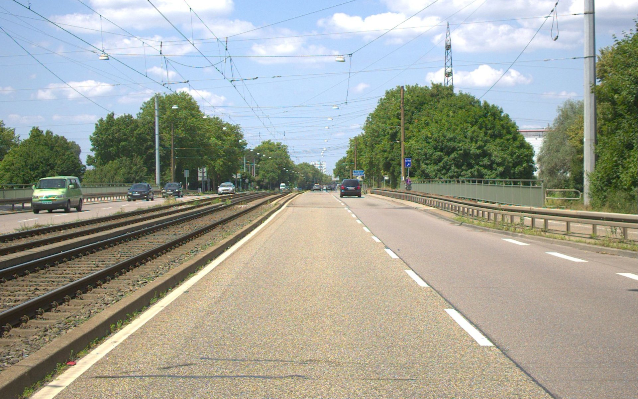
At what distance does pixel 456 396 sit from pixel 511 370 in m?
1.31

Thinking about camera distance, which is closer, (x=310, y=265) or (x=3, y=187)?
(x=310, y=265)

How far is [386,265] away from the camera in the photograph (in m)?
19.7

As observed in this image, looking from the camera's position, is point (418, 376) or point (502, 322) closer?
point (418, 376)

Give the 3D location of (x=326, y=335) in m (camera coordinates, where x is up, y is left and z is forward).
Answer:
(-1.33, -0.09, 10.88)

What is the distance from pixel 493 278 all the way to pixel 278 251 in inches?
264

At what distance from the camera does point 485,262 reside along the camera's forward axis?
20.8m

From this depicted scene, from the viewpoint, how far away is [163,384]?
8.18m

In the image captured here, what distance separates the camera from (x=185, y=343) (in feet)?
34.1

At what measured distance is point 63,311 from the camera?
12325mm

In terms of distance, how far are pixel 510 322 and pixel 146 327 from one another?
3833 millimetres

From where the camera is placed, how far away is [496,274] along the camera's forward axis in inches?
723

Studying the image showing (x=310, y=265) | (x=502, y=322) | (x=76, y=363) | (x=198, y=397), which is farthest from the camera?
(x=310, y=265)

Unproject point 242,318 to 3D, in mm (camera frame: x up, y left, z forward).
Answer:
(-1293, 787, 12092)

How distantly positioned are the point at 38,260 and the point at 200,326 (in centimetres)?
959

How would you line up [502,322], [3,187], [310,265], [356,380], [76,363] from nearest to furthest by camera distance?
[356,380]
[76,363]
[502,322]
[310,265]
[3,187]

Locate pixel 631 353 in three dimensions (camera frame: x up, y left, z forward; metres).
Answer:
(-1.38, -2.76, 9.98)

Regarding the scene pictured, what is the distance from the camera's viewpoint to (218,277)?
1710 cm

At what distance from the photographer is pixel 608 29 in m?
42.5

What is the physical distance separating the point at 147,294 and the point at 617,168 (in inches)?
1108

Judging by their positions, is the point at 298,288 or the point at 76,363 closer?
the point at 76,363

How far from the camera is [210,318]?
12196 millimetres

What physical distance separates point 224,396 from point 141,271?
1005 centimetres
